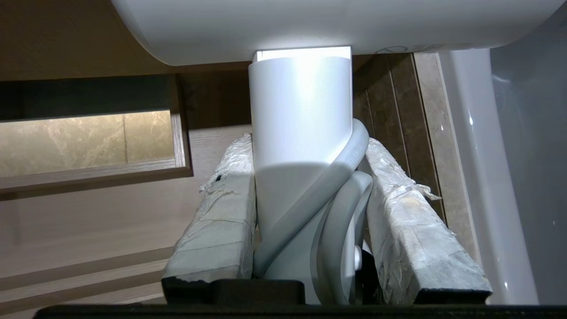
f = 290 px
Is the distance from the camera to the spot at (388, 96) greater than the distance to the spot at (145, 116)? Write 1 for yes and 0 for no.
0
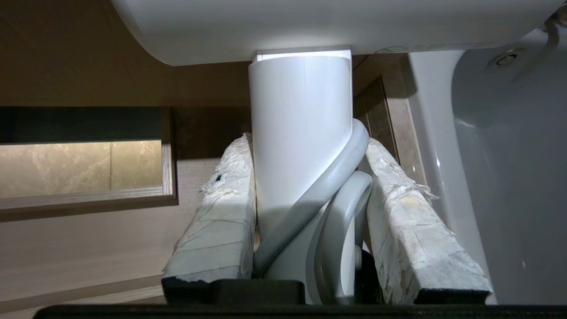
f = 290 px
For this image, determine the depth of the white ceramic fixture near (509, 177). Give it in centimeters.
Approx. 91.4 cm
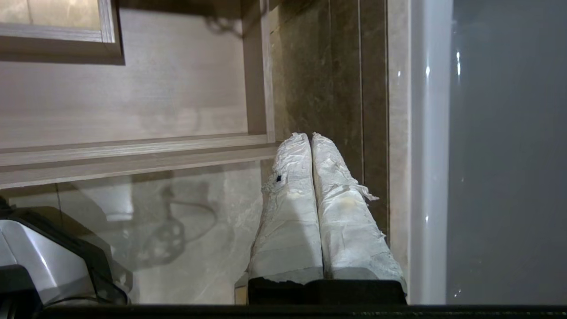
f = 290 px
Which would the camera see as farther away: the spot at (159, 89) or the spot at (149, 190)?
The spot at (149, 190)
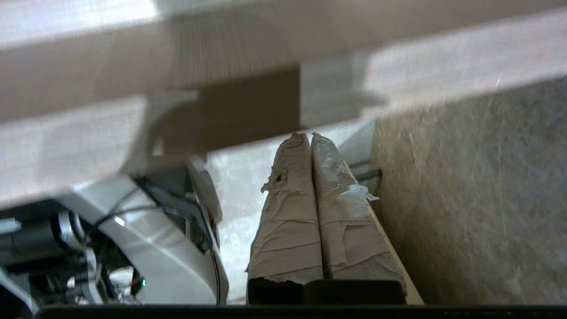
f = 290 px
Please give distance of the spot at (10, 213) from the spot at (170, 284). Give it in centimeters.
Approx. 31.0 cm
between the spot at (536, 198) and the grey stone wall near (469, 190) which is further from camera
The grey stone wall near (469, 190)
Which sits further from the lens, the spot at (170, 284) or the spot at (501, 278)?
The spot at (170, 284)
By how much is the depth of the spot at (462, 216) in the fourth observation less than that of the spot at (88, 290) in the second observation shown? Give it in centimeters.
9.7 cm
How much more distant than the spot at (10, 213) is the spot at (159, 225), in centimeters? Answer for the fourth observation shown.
Approx. 10.2 cm
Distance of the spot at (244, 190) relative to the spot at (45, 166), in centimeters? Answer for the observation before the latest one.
Approx. 63.4 cm
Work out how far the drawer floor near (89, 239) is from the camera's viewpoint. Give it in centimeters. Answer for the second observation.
Approx. 61.0 cm
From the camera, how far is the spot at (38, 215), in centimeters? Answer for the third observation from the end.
Approx. 58.0 cm
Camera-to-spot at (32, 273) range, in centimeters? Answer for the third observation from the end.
Approx. 56.7 cm
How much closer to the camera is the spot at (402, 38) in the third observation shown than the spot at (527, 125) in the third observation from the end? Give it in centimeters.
41.4 cm
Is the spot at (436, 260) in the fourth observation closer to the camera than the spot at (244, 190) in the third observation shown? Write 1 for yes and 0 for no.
1
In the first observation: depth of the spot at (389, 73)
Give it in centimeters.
Approx. 49.3 cm
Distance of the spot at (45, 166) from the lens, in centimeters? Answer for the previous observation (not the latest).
Approx. 38.7 cm
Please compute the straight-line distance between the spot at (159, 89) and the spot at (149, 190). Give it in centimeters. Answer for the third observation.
Approx. 37.4 cm
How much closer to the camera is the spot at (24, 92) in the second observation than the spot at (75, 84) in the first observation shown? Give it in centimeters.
26.3 cm
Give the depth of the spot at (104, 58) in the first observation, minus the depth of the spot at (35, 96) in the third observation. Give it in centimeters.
-14.2 cm
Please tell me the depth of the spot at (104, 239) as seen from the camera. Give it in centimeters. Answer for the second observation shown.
Approx. 62.0 cm
